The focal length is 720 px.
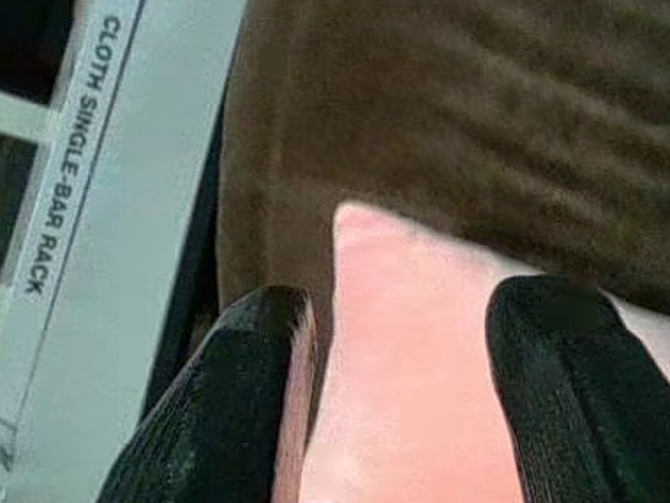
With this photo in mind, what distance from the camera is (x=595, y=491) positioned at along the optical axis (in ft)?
0.206

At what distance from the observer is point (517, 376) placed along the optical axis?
0.085 m

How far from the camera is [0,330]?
780 millimetres

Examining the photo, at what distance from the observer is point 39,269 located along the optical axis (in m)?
0.781

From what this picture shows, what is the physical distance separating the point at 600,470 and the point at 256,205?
407 millimetres

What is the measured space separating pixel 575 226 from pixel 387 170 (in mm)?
125

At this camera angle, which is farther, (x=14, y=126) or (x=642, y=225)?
(x=14, y=126)

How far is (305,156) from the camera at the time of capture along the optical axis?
18.26 inches

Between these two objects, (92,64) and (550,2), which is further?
(92,64)

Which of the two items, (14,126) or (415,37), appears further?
(14,126)

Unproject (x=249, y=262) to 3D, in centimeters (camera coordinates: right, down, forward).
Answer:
(-5.5, 0.7, 46.6)

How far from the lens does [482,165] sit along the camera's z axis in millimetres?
450

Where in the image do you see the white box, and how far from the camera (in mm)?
[71, 156], 772 mm

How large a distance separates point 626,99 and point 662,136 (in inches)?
1.31

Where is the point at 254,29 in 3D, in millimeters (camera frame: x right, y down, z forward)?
(-48, -134, 433)

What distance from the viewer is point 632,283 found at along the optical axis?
0.462 metres

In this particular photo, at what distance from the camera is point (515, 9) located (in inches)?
16.79
